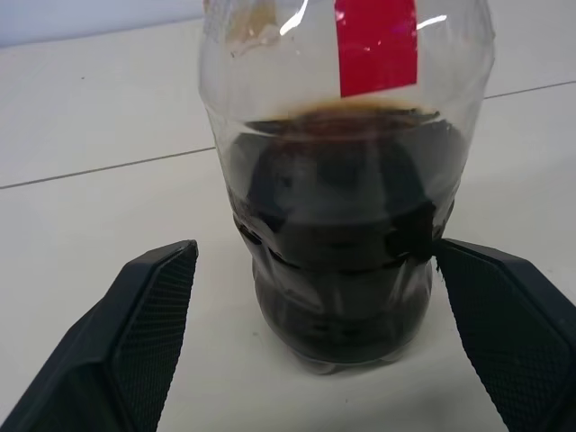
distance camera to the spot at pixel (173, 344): 0.081 metres
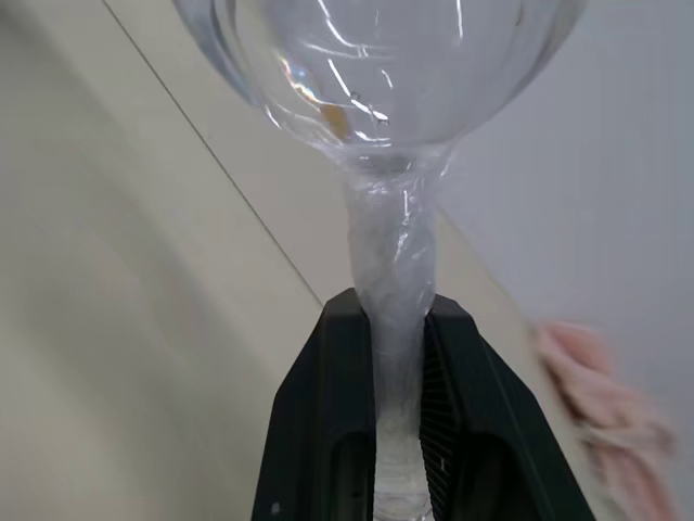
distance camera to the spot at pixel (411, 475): 0.085 metres
